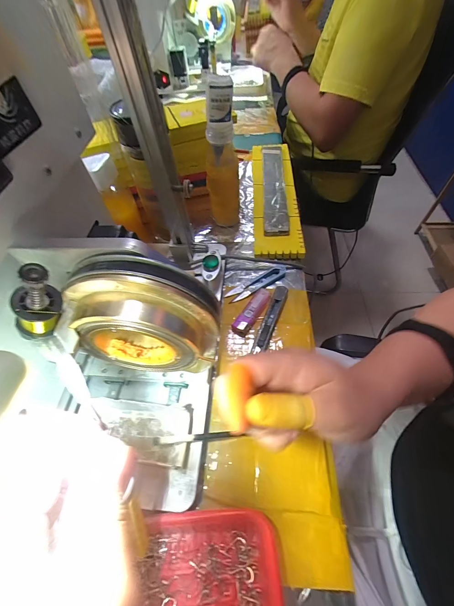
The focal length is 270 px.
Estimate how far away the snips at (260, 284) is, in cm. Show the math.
Edge pixels: (225, 298), (284, 266)
Actual size ≈ 10.4 cm
Size in the image = √((284 − 225)² + (298 − 266)²) = 67 px
Distance from the camera = focal length × actual size ÷ size in the image = 270 × 10.4 ÷ 67 = 41.9 cm
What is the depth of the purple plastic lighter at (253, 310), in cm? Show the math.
Edge pixels: (267, 290), (235, 334)
Actual size ≈ 7.7 cm
Size in the image = √((267 − 235)² + (334 − 290)²) = 54 px
Distance from the camera = focal length × actual size ÷ size in the image = 270 × 7.7 ÷ 54 = 38.5 cm
